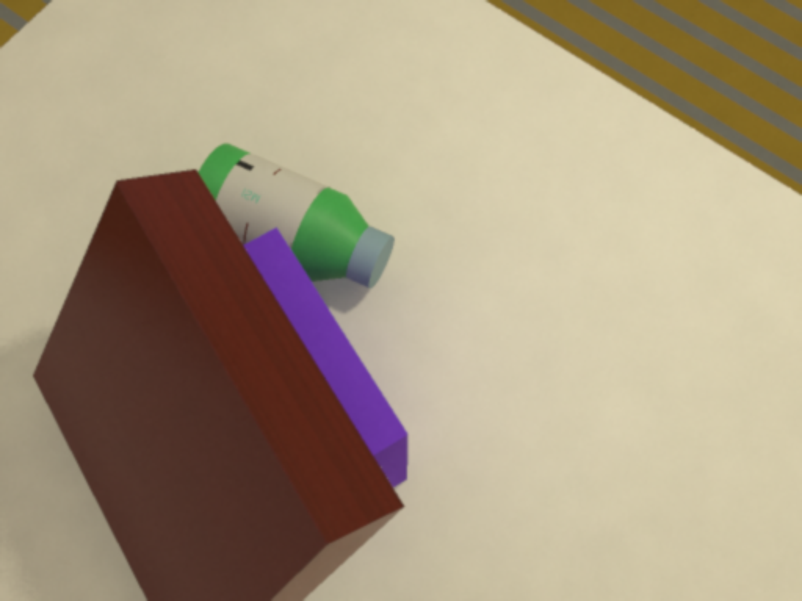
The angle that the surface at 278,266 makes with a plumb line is 90°.
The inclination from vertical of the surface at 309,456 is 56°.
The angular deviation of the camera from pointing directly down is 21°.
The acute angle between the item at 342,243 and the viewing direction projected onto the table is 64°.
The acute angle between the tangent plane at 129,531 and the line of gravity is 34°.
